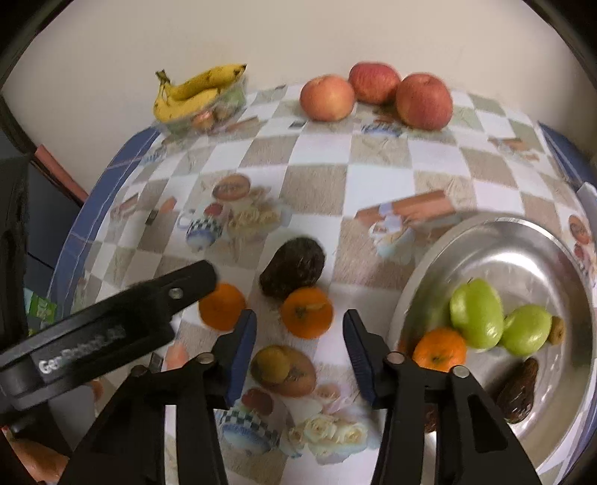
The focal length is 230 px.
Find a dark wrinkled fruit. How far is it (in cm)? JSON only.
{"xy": [295, 266], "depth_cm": 16.4}
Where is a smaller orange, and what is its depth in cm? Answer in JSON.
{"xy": [220, 309], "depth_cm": 16.0}
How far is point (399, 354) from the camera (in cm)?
7.7
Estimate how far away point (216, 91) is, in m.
0.30
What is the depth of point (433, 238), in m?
0.17
